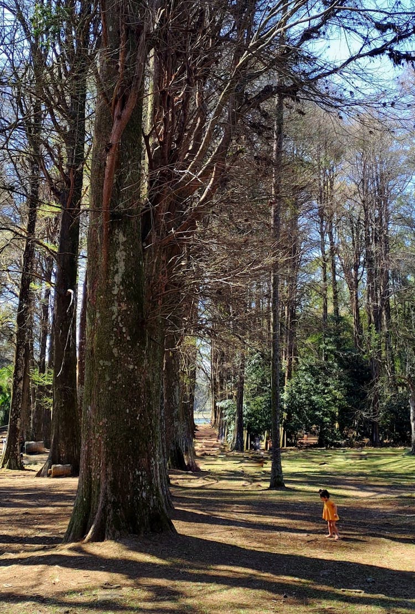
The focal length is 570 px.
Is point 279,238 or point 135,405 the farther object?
point 279,238

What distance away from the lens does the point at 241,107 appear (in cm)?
942

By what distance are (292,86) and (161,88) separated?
6.87 feet

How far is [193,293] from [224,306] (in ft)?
8.75

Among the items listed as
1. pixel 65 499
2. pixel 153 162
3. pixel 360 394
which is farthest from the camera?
pixel 360 394

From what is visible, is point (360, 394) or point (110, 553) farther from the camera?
point (360, 394)

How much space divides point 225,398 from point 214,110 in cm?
2622

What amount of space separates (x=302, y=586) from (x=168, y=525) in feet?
6.68

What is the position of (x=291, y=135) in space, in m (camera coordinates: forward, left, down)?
(19.73, -2.94, -5.99)

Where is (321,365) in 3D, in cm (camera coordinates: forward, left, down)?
(3084, -620, 321)

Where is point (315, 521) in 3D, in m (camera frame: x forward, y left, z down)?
(10.01, -1.90, 3.79)

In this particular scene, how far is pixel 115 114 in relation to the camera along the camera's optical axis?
753 cm

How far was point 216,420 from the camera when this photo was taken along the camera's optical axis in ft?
153

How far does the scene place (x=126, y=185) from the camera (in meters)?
7.79

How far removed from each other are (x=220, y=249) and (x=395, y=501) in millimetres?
7713

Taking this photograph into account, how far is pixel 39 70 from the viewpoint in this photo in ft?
24.2

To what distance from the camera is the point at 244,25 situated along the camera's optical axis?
8391 millimetres

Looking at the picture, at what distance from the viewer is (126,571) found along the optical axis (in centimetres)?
582

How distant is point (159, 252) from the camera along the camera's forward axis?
848 cm

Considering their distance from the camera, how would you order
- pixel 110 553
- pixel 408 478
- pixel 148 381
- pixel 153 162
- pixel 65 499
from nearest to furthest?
pixel 110 553, pixel 148 381, pixel 153 162, pixel 65 499, pixel 408 478

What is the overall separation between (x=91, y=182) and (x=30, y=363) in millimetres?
23333

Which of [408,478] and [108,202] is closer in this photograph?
[108,202]

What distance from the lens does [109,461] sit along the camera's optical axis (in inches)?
278
